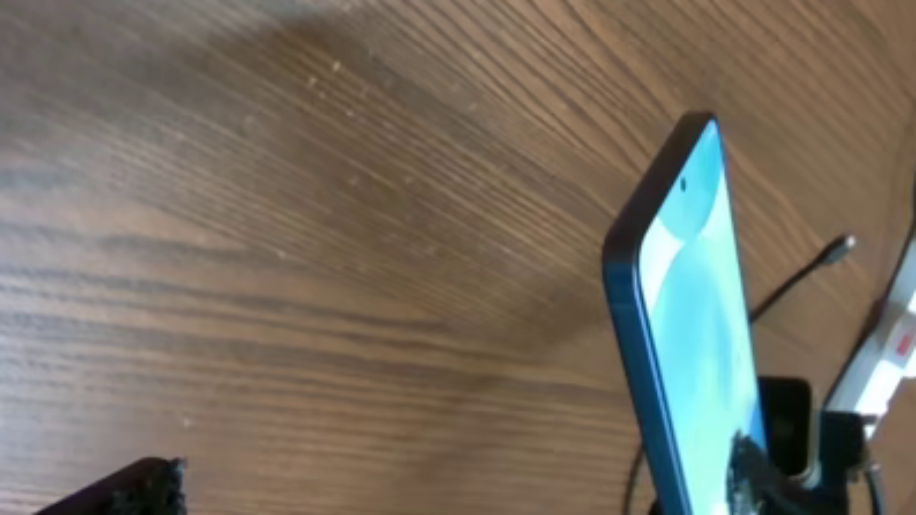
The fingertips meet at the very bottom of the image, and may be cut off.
Along the approach direction, how far is the phone at pixel 674,278 past the fingertips?
Answer:
Approximately 0.077 metres.
Left or right: where is the phone at pixel 674,278 relative to the jaws?
Answer:
Right.
